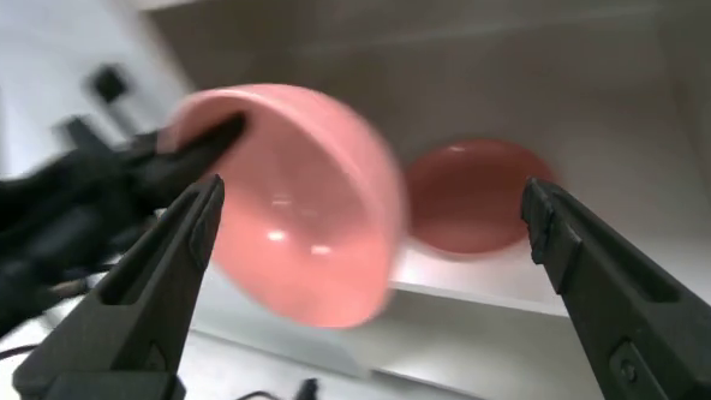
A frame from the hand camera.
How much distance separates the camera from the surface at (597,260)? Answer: 8.8 centimeters.
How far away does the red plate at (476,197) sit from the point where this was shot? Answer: 40.4 centimeters.
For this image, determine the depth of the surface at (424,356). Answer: 60.9 centimeters.
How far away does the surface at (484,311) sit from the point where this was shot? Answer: 62.0 centimeters.
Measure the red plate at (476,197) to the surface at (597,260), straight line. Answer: 32.5 centimeters.
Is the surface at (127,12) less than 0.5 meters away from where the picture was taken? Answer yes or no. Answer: Yes.
